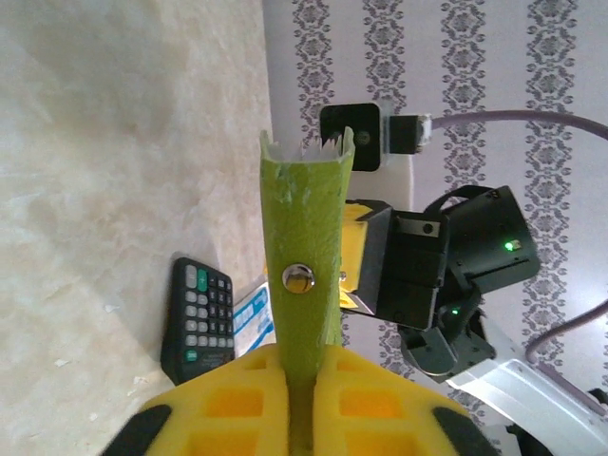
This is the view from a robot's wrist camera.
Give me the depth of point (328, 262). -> About 0.070 m.
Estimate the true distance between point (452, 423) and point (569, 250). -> 0.727 m
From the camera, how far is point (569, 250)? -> It's roughly 0.635 m from the lens.
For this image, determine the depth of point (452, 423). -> Depth: 0.058 m.
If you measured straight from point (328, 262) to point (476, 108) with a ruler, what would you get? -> That's roughly 0.688 m.
